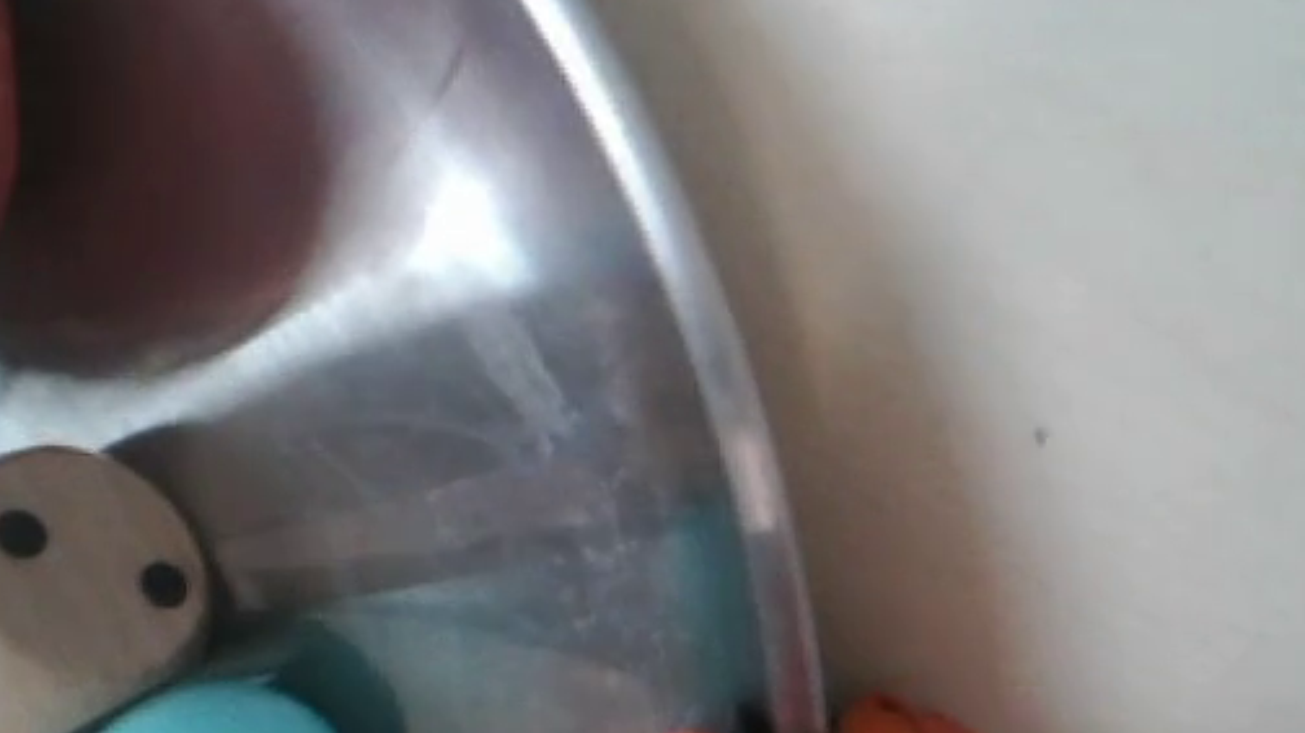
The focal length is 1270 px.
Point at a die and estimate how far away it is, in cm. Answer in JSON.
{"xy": [73, 584], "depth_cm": 12.6}
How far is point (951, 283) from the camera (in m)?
0.10
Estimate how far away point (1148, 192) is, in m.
0.10
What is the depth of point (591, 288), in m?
0.11
